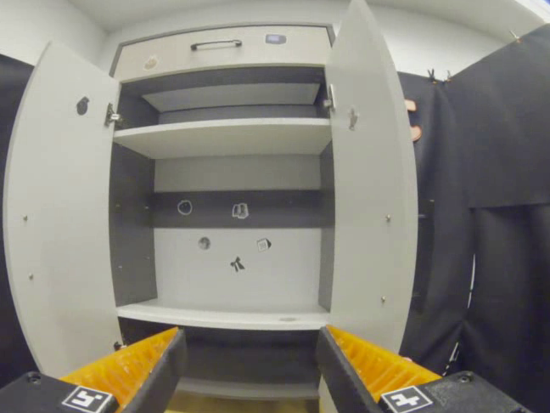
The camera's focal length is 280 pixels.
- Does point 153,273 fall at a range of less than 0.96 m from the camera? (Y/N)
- Y
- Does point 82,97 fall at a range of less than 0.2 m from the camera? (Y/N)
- N
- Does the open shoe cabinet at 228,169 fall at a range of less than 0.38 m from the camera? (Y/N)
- N
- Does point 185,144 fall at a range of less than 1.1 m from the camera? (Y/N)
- Y
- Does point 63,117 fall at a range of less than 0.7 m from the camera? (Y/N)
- Y
